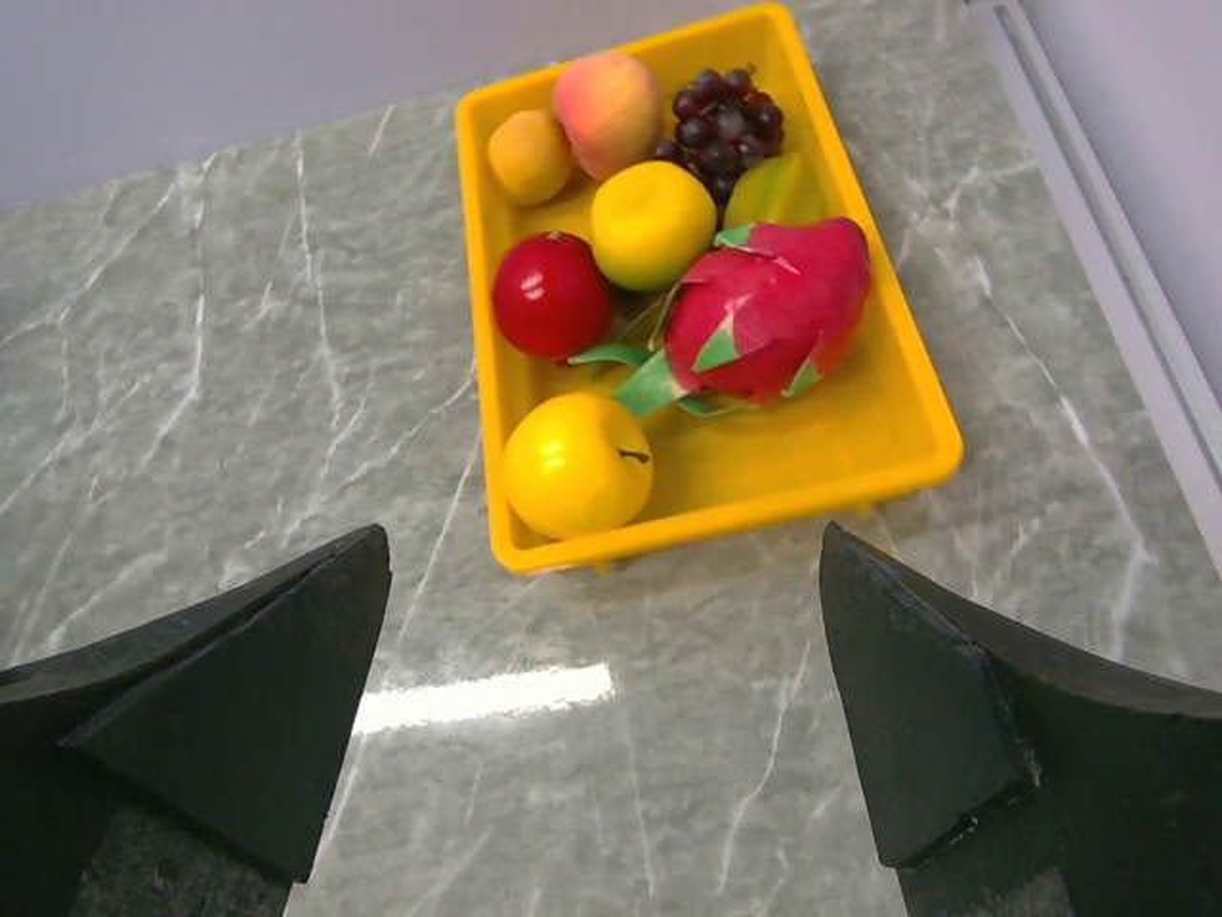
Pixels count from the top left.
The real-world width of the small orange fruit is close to 6 centimetres.
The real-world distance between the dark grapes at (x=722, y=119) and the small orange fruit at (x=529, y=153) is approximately 13 centimetres.
